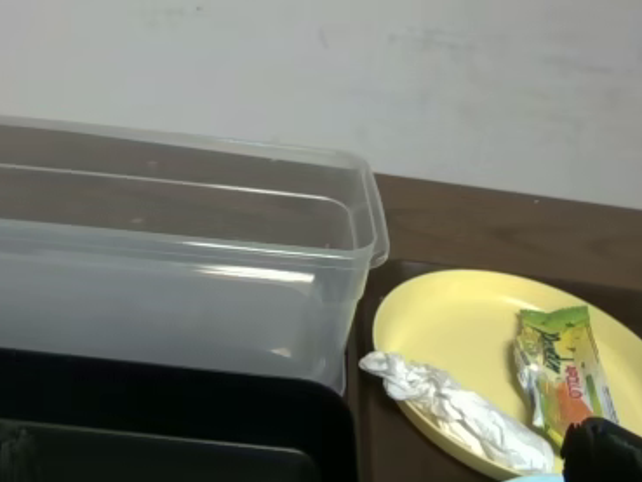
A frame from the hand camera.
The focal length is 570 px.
**Which is nearer to us in this shot, point x=127, y=435 or point x=423, y=260?
A: point x=423, y=260 B: point x=127, y=435**
B

**Camera distance of point x=235, y=315?
A: 826 mm B: 287 mm C: 487 mm D: 169 mm**
B

**Determine whether point x=268, y=428 or point x=439, y=194 is closer to the camera.
A: point x=268, y=428 B: point x=439, y=194**
A

**Estimate how far from the lens point x=153, y=298 is.
A: 188 mm B: 277 mm**
B

